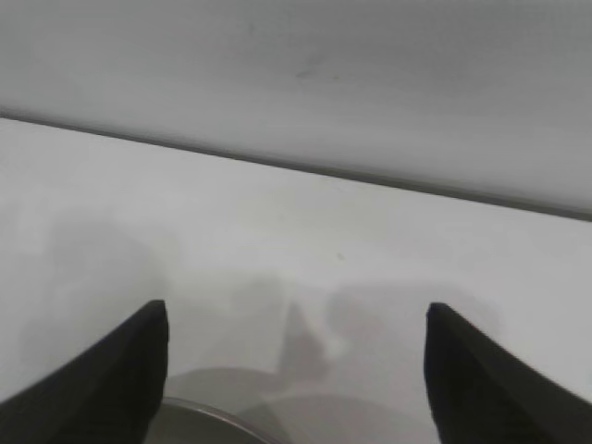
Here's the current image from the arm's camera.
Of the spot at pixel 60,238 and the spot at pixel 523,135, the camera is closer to the spot at pixel 523,135.
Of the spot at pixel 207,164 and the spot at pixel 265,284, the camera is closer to the spot at pixel 265,284.
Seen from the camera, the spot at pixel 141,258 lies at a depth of 34.8 cm.
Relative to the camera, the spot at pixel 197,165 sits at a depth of 37.3 cm.
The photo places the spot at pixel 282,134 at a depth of 36.6 cm.
